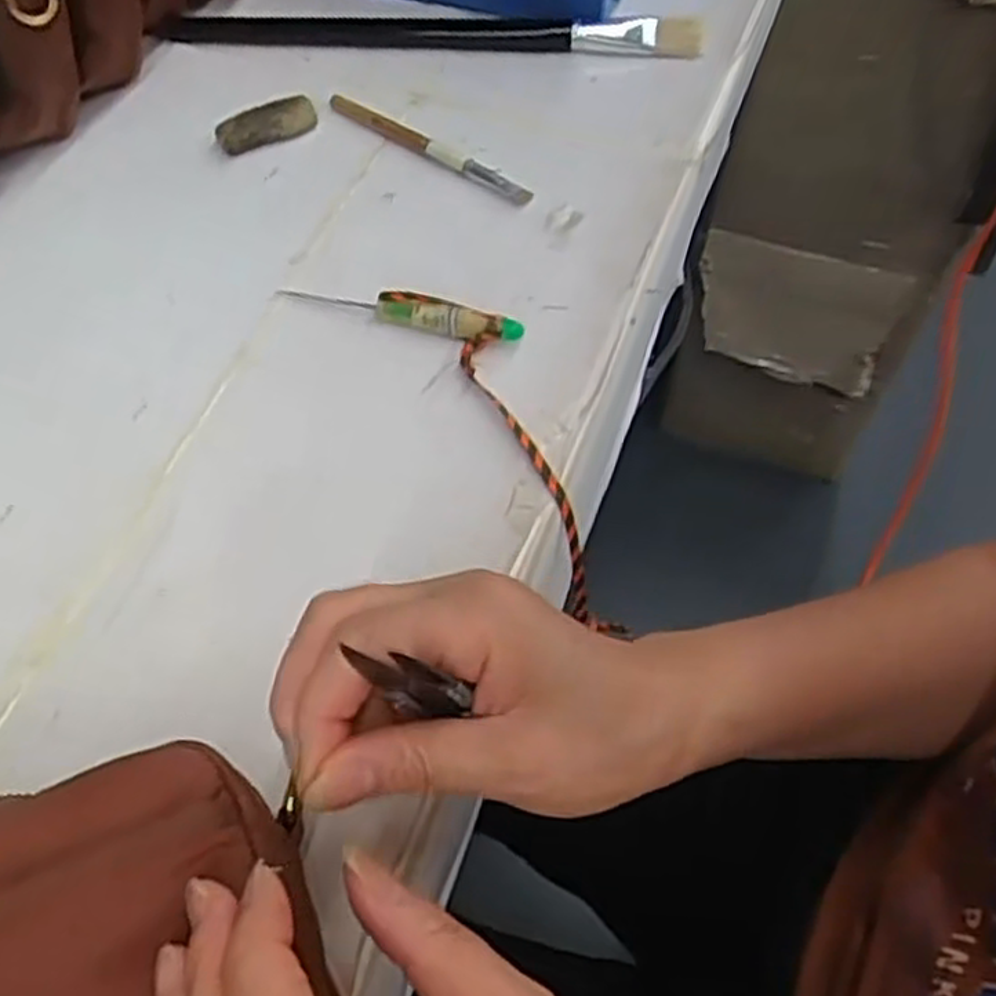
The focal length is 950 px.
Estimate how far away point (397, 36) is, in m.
0.53
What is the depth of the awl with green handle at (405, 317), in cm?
42.9
